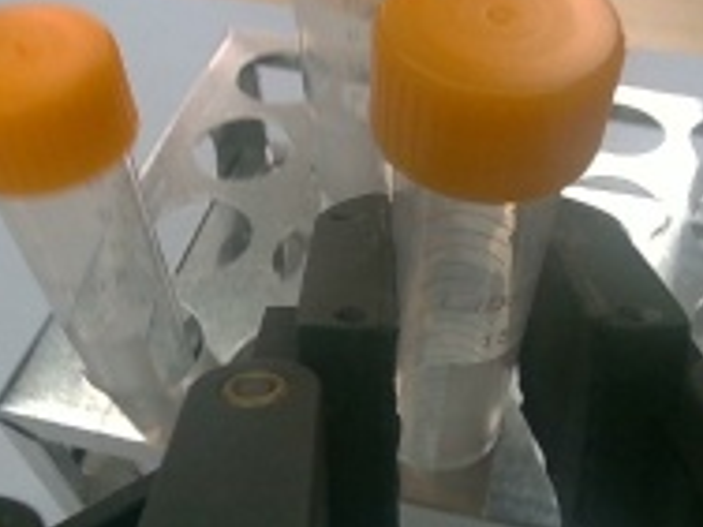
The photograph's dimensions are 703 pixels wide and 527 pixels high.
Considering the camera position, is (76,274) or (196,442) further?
(76,274)

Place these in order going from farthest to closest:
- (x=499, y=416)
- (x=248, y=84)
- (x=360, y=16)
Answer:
(x=248, y=84)
(x=360, y=16)
(x=499, y=416)

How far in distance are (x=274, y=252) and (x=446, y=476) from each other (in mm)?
55

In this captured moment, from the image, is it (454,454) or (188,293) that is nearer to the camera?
(454,454)

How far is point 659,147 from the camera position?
0.154 m

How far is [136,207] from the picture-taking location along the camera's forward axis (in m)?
0.100

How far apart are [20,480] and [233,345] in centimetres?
9.7

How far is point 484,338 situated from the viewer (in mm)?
84

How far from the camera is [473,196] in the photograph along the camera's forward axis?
6.6 cm

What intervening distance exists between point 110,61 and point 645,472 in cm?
6.9

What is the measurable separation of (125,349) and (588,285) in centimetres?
6.4

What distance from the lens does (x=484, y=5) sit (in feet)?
0.203

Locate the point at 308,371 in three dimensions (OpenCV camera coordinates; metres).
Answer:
(-0.004, 0.010, 0.075)

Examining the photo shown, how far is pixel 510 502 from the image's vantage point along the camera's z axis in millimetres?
95

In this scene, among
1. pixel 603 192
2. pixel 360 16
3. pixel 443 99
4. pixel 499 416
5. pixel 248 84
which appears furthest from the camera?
pixel 248 84

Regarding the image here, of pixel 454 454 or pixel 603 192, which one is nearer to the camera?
pixel 454 454

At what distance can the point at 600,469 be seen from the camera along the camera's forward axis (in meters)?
0.077

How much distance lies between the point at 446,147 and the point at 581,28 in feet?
0.044

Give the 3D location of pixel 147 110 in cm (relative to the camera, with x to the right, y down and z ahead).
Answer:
(-7.0, -5.3, 28.4)

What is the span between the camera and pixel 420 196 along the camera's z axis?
0.069m

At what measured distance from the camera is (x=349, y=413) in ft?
0.254

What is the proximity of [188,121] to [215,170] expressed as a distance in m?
0.013

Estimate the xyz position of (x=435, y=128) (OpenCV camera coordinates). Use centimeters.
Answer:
(0.6, -1.0, 6.1)
